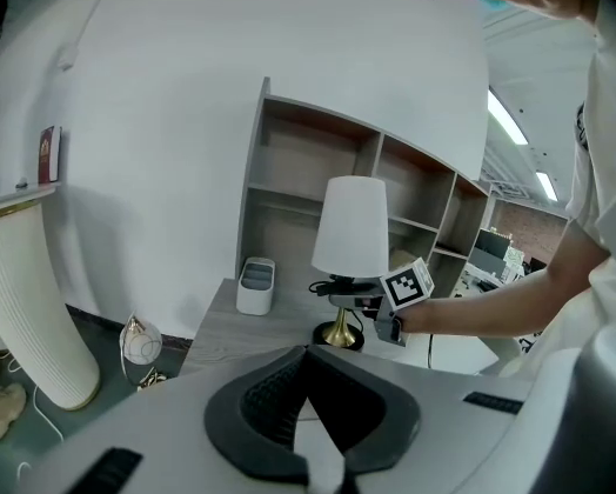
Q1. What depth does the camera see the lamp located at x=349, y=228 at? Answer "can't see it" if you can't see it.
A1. 31.5 cm

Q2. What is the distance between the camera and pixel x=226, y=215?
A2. 52.5 cm

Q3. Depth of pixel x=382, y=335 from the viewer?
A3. 31.2 cm

